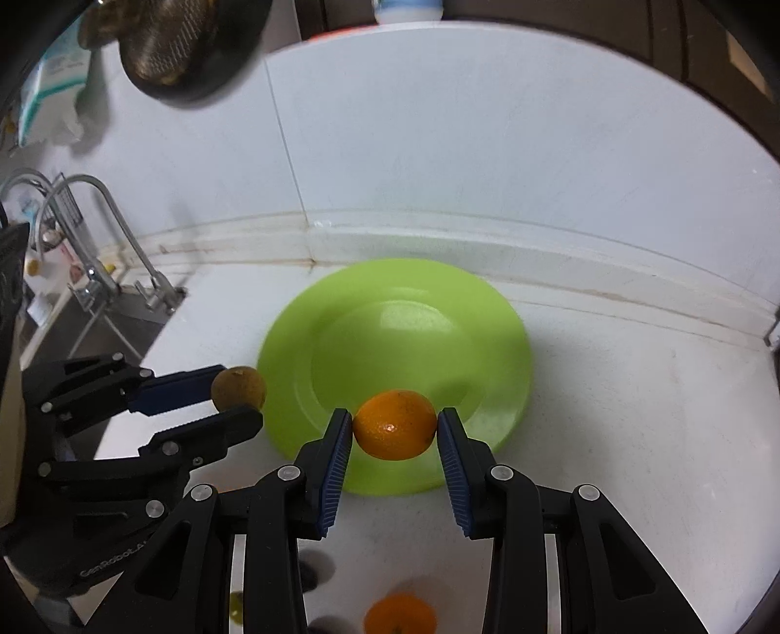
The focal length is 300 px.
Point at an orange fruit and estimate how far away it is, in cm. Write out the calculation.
Pixel: (394, 425)
Edges: (395, 389), (395, 460)
Size in pixels = 460 − 389 = 71 px
True size ≈ 2.8 cm
Depth = focal length × true size ÷ size in pixels = 300 × 2.8 ÷ 71 = 11.8 cm
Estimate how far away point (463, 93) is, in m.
0.174
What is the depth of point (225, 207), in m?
0.317
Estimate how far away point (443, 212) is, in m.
0.271
